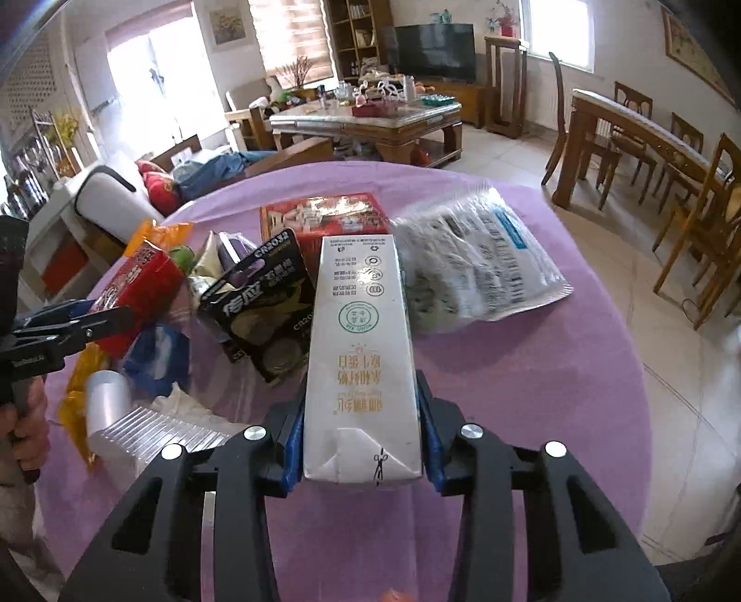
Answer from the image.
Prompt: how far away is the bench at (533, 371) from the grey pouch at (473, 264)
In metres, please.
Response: 0.071 metres

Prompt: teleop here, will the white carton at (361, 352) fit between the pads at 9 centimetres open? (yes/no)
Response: yes

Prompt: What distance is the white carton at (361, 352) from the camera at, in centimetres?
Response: 10.1 centimetres

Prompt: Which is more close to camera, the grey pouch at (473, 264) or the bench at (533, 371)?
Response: the bench

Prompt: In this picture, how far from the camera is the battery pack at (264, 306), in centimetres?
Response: 14.0 centimetres

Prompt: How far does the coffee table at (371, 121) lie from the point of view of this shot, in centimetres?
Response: 141.7 centimetres

